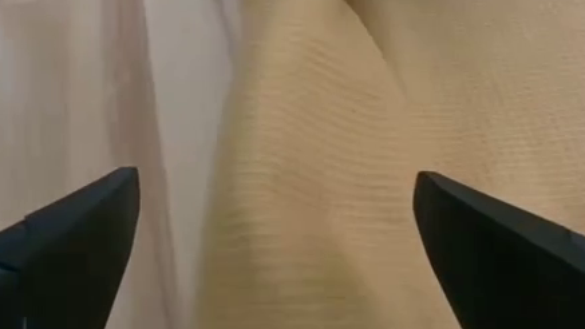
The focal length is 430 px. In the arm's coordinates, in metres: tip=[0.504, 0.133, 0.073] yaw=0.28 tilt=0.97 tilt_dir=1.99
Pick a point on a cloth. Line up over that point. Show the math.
Cloth: at (454, 55)
Where the gripper would land: (304, 260)
Offset right in the picture ≈ 0.078 m
Offset up in the picture ≈ 0.092 m
Picture right, in the arm's axes = (cos(yaw), sin(yaw)) = (cos(0.28), sin(0.28)) = (0.961, 0.276)
Picture up, in the arm's axes = (-sin(yaw), cos(yaw)) = (-0.276, 0.961)
Move = offset right · picture right + offset up · picture up = 0.078 · (0.961, 0.276) + 0.092 · (-0.276, 0.961) = (0.050, 0.110) m
Target = tip + move = (0.504, 0.133) + (0.050, 0.110) = (0.554, 0.243) m
Length of the move = √(0.050² + 0.110²) = 0.121 m
Lined up already (within 0.02 m)? 0.121 ≥ 0.02, so no
